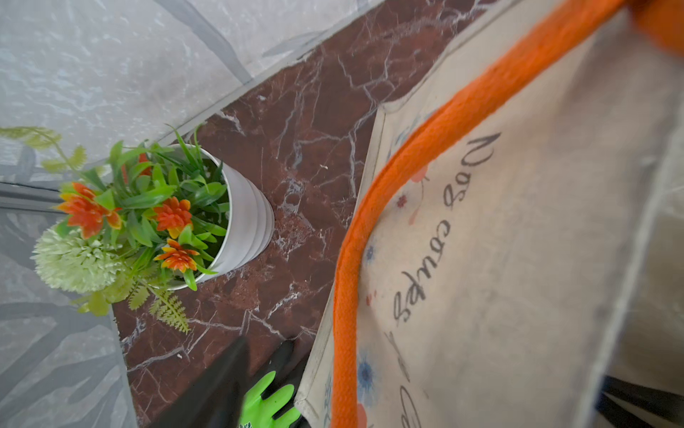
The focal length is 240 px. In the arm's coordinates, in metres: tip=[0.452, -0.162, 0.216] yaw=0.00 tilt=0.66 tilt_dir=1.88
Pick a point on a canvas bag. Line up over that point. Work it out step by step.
Canvas bag: at (473, 370)
Going straight down, the gripper lands at: (379, 285)
Gap right in the picture: about 0.044 m
Gap up in the picture: about 0.002 m
Picture right, in the arm's axes = (cos(yaw), sin(yaw)) = (cos(0.00), sin(0.00)) = (1.000, 0.000)
Picture up, in the arm's axes = (-sin(yaw), cos(yaw)) = (0.000, 1.000)
Move = gap right * picture right + gap up * picture up = 0.044 * (1.000, 0.000) + 0.002 * (0.000, 1.000) = (0.044, 0.002) m
Goal = tip + move = (0.452, -0.162) + (0.044, 0.002) = (0.496, -0.160) m
Length of the move = sqrt(0.044^2 + 0.002^2) = 0.044 m
Already lined up (within 0.02 m)? 0.044 >= 0.02, so no
